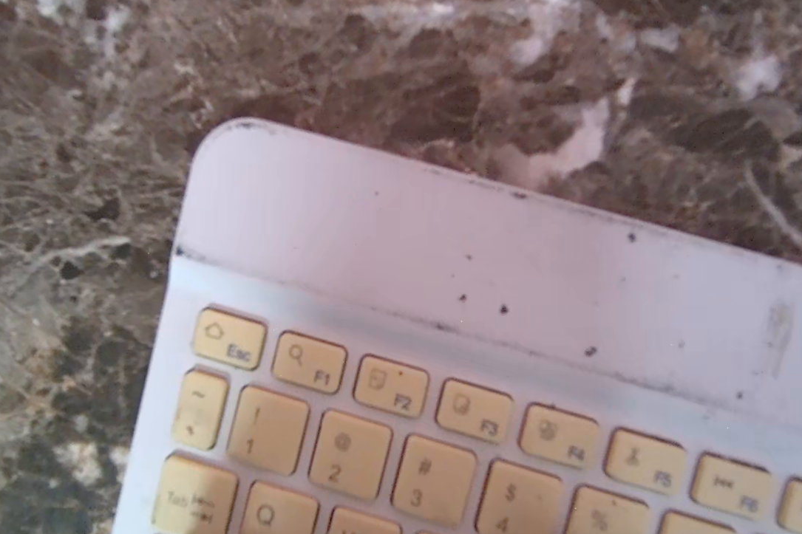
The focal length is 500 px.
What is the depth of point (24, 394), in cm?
10.7
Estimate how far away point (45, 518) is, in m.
0.11
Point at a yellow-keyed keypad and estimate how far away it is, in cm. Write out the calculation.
Position in the image: (521, 507)
Edges: (482, 496), (558, 518)
Apparent span = sqrt((558 - 482)^2 + (518 - 496)^2) = 79 px
Real span: about 1.6 cm
Distance from the camera = focal length * real span / apparent span = 500 * 1.6 / 79 = 10.1 cm
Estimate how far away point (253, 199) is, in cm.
10.1
